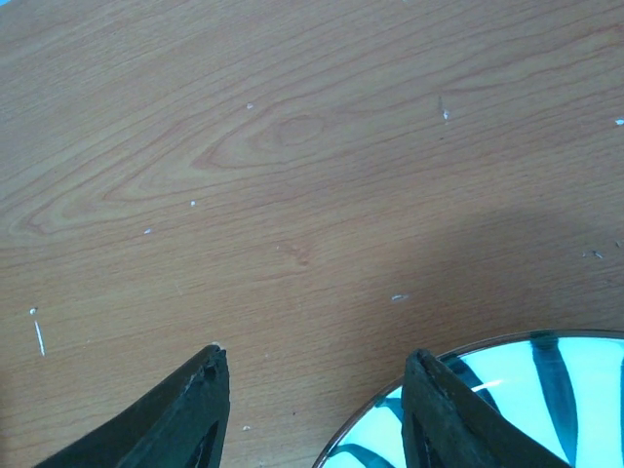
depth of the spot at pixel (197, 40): 25.2 cm
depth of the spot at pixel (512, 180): 18.5 cm
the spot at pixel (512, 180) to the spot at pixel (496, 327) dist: 7.1 cm
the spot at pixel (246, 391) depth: 20.6 cm
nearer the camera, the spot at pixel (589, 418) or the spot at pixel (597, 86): the spot at pixel (589, 418)
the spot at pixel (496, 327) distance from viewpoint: 17.7 cm
